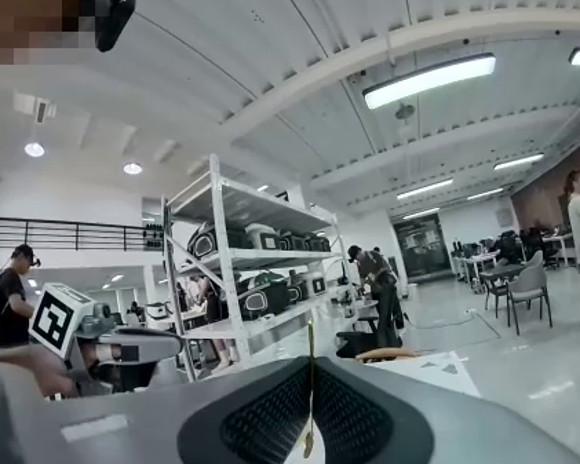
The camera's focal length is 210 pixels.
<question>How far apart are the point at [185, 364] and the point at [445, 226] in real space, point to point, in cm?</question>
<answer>That's roughly 604.8 centimetres.</answer>
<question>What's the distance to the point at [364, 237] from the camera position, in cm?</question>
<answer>522.4 centimetres, roughly.</answer>
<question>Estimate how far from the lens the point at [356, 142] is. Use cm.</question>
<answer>That's 278.9 centimetres.</answer>
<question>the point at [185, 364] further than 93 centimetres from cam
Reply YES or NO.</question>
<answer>YES.</answer>
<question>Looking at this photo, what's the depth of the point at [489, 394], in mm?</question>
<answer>The camera is 848 millimetres from the point at [489, 394].</answer>
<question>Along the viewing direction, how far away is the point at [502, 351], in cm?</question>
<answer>I'd say 122.9 centimetres.</answer>
